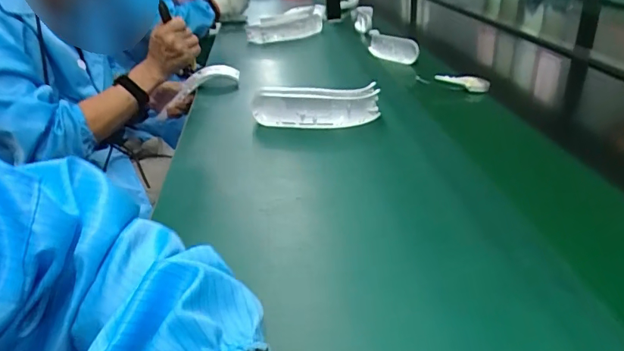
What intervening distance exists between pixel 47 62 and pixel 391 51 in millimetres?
698

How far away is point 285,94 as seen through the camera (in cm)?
72.6

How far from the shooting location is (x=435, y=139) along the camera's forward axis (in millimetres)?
626

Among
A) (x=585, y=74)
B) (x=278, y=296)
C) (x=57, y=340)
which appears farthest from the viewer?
(x=585, y=74)

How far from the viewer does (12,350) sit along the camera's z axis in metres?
0.278

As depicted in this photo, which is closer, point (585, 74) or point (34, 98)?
point (34, 98)

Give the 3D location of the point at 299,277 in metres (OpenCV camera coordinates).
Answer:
(-0.012, 0.100, 0.452)

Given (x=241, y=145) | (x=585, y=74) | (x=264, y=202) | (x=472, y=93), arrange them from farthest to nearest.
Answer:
(x=585, y=74), (x=472, y=93), (x=241, y=145), (x=264, y=202)

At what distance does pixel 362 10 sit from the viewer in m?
1.317

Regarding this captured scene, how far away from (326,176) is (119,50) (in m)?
0.854

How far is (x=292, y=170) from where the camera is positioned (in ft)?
1.944

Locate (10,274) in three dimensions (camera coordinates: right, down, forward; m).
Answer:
(-0.157, 0.052, 0.242)

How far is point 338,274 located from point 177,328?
0.245 meters

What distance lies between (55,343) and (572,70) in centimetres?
197.5

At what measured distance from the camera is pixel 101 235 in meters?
0.269

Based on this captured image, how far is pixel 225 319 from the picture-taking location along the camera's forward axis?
0.783 ft

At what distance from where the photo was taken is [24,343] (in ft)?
0.913

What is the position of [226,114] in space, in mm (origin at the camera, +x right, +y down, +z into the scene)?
(-144, -102, 770)

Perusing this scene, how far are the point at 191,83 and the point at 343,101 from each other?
1.259 feet

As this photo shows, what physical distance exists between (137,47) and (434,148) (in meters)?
0.863

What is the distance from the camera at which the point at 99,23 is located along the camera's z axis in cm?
108.5

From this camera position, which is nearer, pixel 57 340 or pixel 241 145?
pixel 57 340
